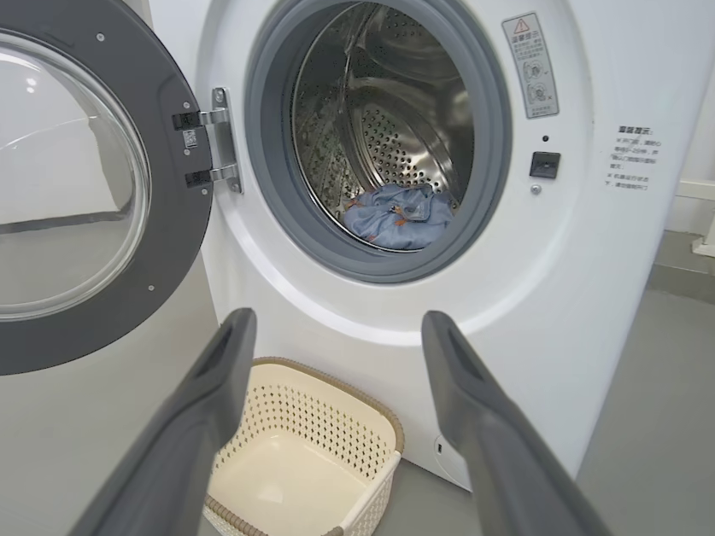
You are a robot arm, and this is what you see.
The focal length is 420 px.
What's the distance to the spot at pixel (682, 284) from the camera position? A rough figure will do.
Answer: 94 centimeters
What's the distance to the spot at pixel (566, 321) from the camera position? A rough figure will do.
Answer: 39 centimeters
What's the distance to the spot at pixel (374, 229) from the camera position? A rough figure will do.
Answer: 58 centimeters
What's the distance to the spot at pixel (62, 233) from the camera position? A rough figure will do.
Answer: 42 centimeters
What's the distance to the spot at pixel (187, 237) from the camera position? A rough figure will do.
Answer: 54 centimeters
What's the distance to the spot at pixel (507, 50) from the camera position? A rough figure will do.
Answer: 34 centimeters
